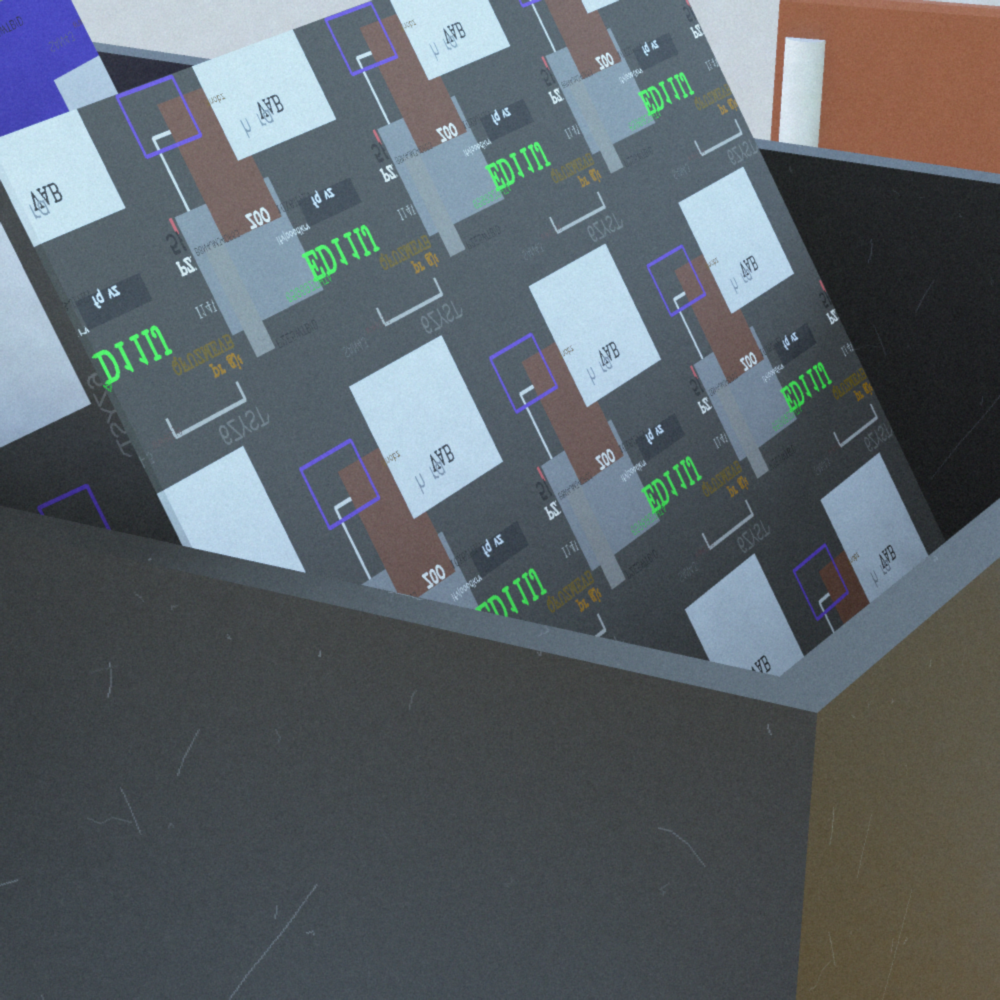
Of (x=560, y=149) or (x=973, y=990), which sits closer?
(x=973, y=990)

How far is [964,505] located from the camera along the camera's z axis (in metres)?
0.72

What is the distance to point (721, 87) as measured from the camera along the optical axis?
669 mm

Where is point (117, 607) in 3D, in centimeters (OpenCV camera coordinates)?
(-5.3, 1.5, 46.2)

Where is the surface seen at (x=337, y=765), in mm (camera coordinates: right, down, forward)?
(-22, 36, 452)

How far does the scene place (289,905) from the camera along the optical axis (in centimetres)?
46.2

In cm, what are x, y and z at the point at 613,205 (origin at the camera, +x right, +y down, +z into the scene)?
(2.1, -5.5, 61.9)

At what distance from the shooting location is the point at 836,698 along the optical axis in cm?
42.1

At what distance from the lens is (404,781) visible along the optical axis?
0.45m

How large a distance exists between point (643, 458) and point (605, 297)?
0.102 ft

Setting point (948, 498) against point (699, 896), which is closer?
point (699, 896)

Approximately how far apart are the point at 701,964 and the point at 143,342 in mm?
131

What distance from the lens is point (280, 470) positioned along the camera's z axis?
511 millimetres

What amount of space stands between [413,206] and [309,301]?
0.04 metres

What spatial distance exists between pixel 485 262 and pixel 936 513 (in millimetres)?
180

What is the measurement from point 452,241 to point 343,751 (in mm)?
144

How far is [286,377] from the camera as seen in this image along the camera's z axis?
520 millimetres

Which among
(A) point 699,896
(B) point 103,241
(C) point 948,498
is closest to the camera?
(A) point 699,896

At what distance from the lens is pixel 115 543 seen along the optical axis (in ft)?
1.52

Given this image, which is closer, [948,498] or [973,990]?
[973,990]

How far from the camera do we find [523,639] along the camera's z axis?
436 mm

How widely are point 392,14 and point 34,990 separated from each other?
7.39 inches

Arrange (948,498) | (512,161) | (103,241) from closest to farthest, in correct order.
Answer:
(103,241), (512,161), (948,498)
